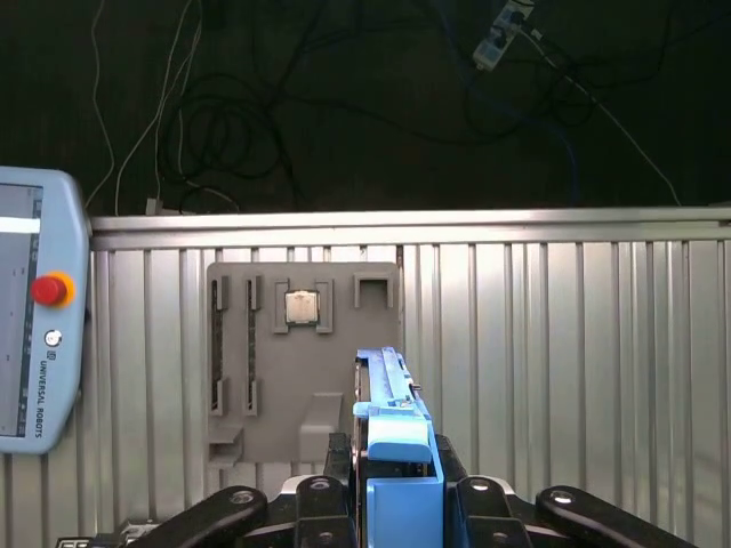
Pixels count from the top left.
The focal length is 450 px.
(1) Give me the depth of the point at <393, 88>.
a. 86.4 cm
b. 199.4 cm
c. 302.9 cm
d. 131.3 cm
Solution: d. 131.3 cm
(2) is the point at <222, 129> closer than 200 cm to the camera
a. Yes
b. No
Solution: a. Yes
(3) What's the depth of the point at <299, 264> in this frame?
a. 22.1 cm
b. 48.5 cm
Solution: b. 48.5 cm
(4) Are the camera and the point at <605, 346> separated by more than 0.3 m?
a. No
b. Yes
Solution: b. Yes
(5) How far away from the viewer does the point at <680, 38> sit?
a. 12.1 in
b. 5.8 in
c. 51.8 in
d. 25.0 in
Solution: c. 51.8 in
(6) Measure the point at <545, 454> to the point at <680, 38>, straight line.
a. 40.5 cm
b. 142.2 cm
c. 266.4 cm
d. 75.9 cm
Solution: b. 142.2 cm
